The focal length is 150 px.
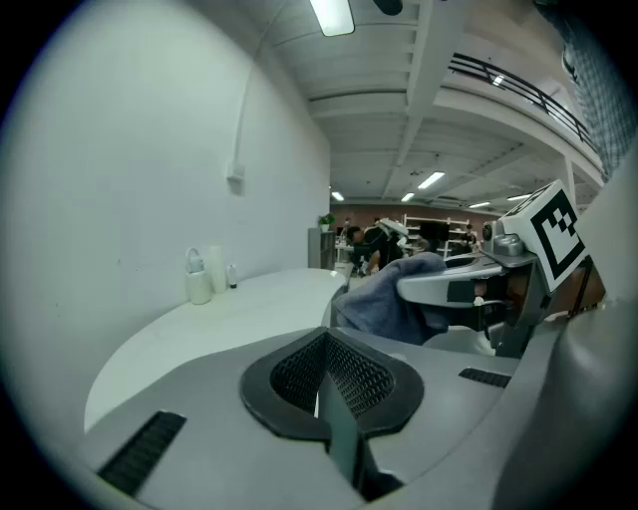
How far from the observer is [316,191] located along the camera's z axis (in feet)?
6.29

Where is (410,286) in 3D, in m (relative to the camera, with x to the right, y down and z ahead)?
(0.087, 0.031, 0.136)

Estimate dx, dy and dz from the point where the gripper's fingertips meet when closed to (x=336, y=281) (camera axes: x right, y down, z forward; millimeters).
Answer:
(72, 99, 739)

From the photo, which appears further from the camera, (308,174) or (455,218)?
(455,218)

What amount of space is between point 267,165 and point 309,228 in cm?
88.8

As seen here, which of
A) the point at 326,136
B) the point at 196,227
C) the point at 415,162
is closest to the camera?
the point at 196,227

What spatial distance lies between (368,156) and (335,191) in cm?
165.3

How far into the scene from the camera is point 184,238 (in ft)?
1.54

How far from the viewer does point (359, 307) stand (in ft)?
0.53

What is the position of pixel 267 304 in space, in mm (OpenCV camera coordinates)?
(-216, 196, 560)

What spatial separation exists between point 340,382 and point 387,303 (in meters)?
0.10

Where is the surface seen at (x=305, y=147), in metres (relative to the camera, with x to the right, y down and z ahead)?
(-0.187, -1.186, 1.454)

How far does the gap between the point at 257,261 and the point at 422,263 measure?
0.94m

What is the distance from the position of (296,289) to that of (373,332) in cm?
60.3

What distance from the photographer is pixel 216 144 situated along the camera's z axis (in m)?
0.53

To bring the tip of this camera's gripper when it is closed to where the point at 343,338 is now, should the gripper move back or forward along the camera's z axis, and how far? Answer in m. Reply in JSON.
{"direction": "back", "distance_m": 0.018}

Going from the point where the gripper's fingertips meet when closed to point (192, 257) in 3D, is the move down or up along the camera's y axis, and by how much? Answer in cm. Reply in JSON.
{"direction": "up", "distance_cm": 4.3}

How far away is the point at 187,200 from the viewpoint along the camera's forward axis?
1.517 ft

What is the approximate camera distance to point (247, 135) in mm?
689

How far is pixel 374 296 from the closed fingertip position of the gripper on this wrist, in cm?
7.0

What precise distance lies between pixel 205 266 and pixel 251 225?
0.38m

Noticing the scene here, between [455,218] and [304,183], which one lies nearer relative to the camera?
[304,183]

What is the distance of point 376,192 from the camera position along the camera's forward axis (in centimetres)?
429.0

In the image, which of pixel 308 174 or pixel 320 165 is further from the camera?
pixel 320 165

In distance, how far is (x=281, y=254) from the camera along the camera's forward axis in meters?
1.20

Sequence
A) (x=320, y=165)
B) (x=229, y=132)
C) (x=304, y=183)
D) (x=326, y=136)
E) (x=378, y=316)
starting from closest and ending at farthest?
1. (x=378, y=316)
2. (x=229, y=132)
3. (x=304, y=183)
4. (x=320, y=165)
5. (x=326, y=136)

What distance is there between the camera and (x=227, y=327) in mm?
394
